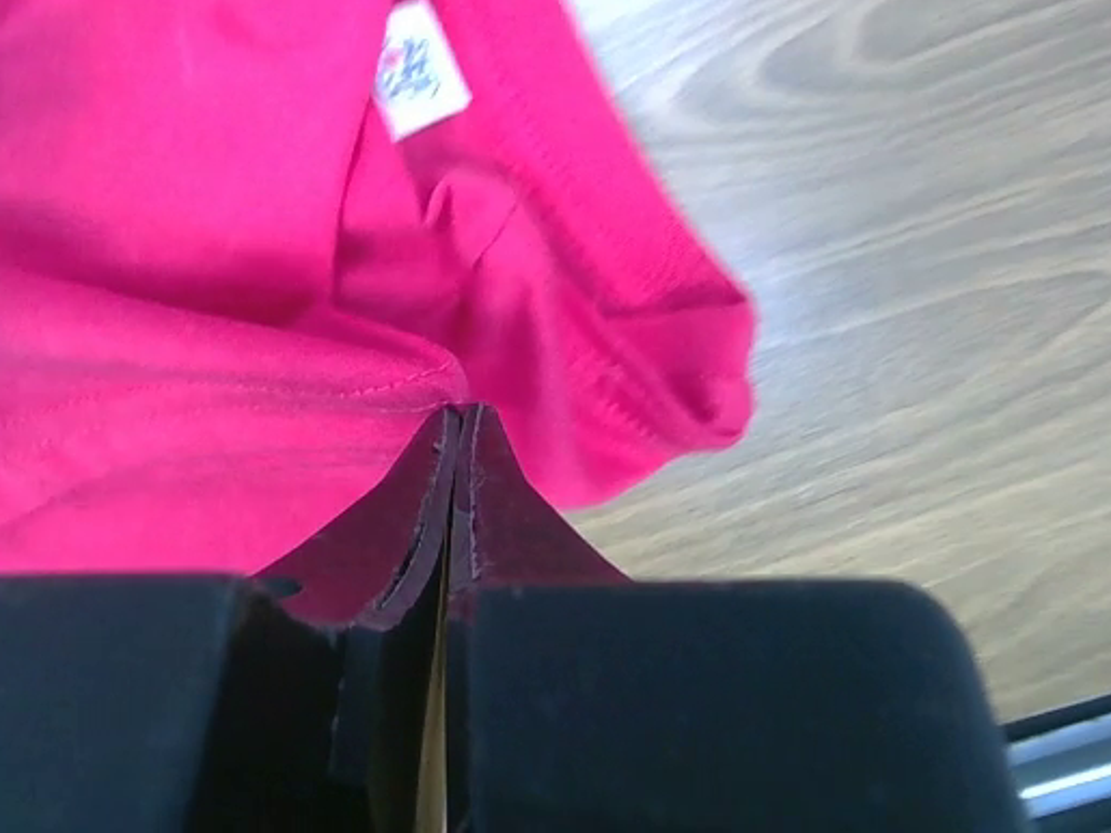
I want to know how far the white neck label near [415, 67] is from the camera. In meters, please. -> 0.189 m
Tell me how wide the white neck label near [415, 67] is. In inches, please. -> 0.7 in
